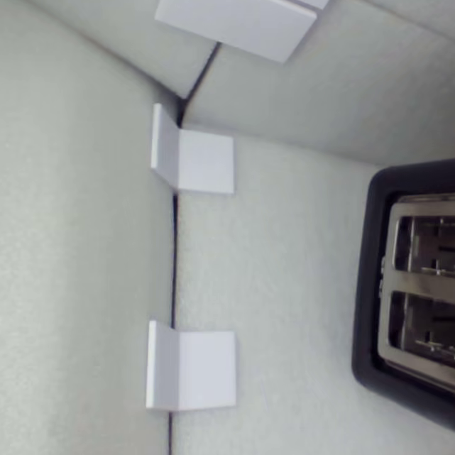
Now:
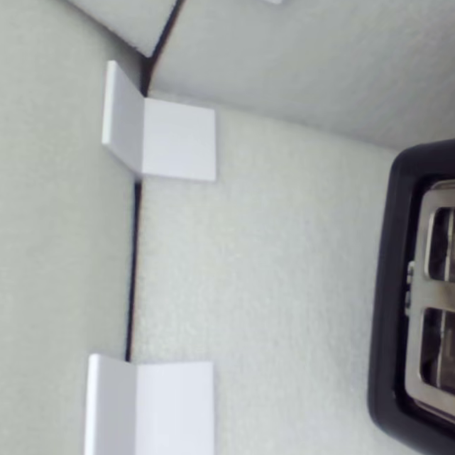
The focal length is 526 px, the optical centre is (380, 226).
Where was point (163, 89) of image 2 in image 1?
[194, 121]
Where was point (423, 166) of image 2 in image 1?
[393, 183]
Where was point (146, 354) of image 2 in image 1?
[185, 325]
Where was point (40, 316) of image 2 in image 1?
[116, 293]
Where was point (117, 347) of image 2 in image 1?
[165, 318]
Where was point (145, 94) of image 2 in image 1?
[180, 126]
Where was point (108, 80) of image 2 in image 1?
[154, 119]
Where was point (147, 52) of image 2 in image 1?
[183, 96]
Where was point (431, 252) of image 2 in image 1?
[397, 249]
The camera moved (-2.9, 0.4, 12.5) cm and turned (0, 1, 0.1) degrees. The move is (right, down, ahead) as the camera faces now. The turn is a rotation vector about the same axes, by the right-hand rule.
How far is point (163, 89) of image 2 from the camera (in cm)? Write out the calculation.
Same point in image 1: (194, 121)
Lens distortion: small
Corrected for the turn = (194, 121) rotated by (0, -1, -0.1) degrees = (183, 121)
Parallax in y = 121 - 89 = 32 px
Pixels from centre = 121 - 226 = -105 px
Depth = (focal length * move down - pixels from centre * move ahead) / parallax = (526 * 0.4 - (-105) * 12.5) / 32 = (210.4 - (-1312.5)) / 32 = 1522.9 / 32 = 47.6 cm
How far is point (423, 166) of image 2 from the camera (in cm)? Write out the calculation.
Same point in image 1: (393, 183)
Lens distortion: small
Corrected for the turn = (393, 183) rotated by (0, -1, -0.1) degrees = (384, 183)
Parallax in x = 384 - 423 = -39 px
Pixels from centre = 384 - 380 = 4 px
Depth = (focal length * move right - pixels from centre * move ahead) / parallax = (526 * (-2.9) - 4 * 12.5) / (-39) = (-1525.4 - 50) / (-39) = -1575.4 / (-39) = 40.4 cm
